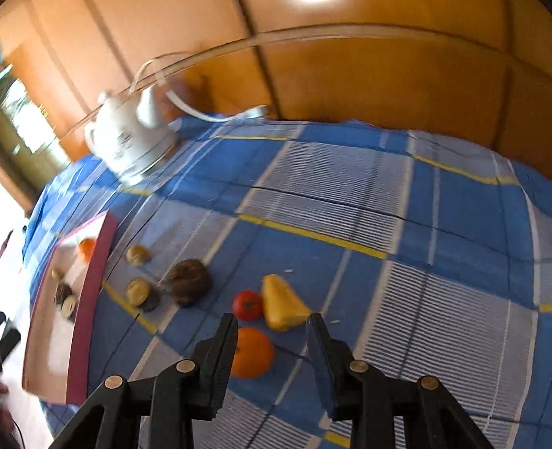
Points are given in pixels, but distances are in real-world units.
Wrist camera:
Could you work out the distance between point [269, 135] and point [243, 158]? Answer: About 0.065 meters.
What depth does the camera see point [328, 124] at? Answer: About 0.361 meters.
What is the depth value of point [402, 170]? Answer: About 0.262 meters.
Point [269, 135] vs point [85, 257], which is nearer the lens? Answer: Point [85, 257].
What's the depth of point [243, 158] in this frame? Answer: About 0.355 meters.
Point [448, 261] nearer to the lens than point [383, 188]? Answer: Yes.
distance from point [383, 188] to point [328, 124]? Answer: About 0.165 meters.
